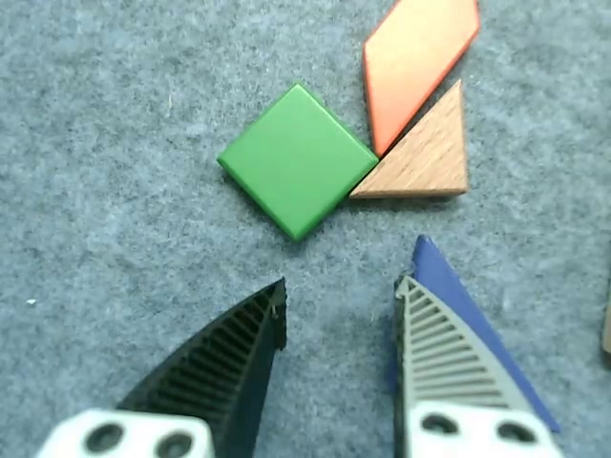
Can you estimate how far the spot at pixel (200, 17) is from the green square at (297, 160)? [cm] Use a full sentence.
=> The actual distance between the green square at (297, 160) and the spot at pixel (200, 17) is close to 6.1 cm.
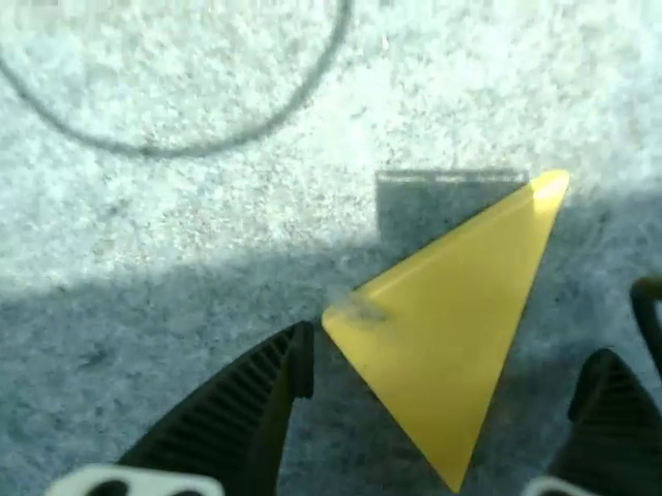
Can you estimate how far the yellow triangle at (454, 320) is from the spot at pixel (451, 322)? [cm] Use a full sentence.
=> The actual distance between the spot at pixel (451, 322) and the yellow triangle at (454, 320) is close to 0.1 cm.
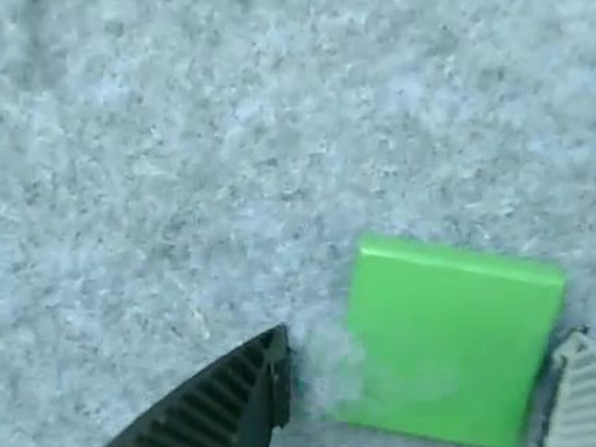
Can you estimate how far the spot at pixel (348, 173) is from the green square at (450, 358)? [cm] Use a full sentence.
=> The actual distance between the green square at (450, 358) and the spot at pixel (348, 173) is close to 3.6 cm.
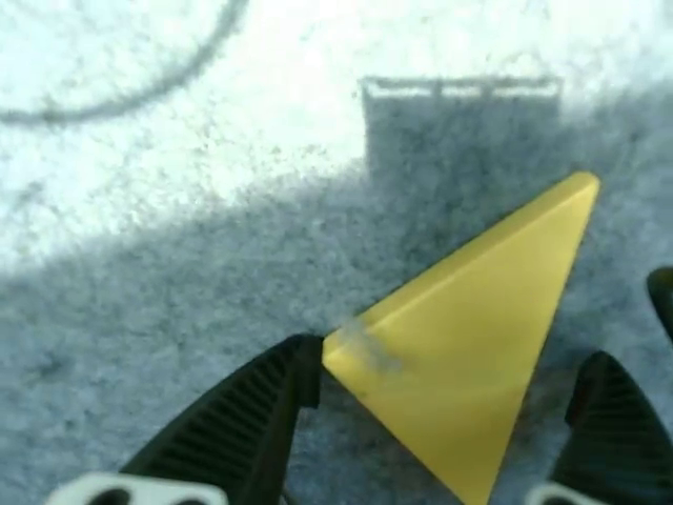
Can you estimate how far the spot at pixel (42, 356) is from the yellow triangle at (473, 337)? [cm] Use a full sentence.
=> The actual distance between the yellow triangle at (473, 337) and the spot at pixel (42, 356) is close to 10.8 cm.
